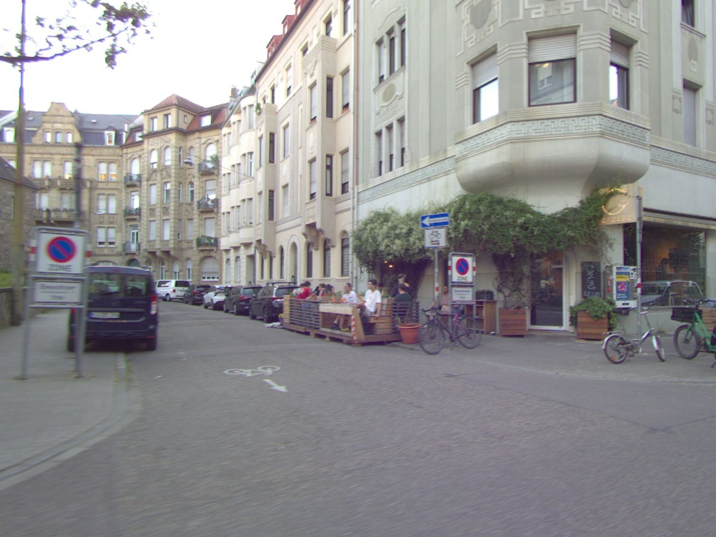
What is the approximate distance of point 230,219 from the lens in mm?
39516

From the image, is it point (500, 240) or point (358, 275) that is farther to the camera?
point (358, 275)

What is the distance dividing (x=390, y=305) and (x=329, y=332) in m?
2.36

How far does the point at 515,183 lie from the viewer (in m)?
11.5

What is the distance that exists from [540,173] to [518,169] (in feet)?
1.82

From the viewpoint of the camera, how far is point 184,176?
1880 inches

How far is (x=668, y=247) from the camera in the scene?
70.3 feet

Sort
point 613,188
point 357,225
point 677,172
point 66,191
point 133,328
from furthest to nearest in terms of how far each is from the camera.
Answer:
1. point 66,191
2. point 357,225
3. point 677,172
4. point 613,188
5. point 133,328

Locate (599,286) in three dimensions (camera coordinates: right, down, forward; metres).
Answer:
(6.21, 0.45, 11.55)

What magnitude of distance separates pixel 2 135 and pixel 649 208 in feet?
210

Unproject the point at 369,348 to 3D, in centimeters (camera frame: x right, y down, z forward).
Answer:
(26, 169, 1003)

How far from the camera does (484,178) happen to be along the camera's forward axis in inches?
475

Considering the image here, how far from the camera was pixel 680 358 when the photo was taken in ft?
26.5

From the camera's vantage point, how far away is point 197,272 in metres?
46.6

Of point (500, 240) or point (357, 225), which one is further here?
point (357, 225)

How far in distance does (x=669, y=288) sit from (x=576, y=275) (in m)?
4.50

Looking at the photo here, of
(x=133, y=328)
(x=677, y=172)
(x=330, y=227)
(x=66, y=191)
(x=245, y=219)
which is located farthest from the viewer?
(x=66, y=191)

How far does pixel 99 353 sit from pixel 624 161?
12444 mm

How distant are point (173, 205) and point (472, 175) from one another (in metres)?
40.9

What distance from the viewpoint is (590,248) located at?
11098 millimetres

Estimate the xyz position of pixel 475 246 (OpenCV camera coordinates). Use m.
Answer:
(3.35, -0.61, 12.92)

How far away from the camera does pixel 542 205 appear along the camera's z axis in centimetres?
1143

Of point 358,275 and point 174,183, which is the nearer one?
point 358,275
